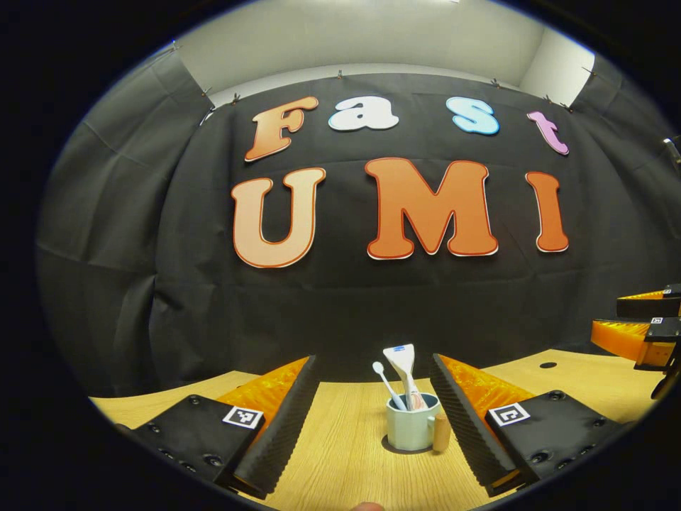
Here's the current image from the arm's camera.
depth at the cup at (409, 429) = 206 millimeters
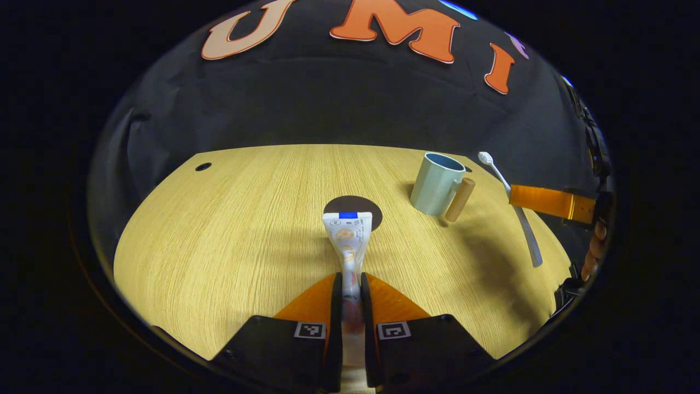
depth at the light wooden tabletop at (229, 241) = 191 millimeters
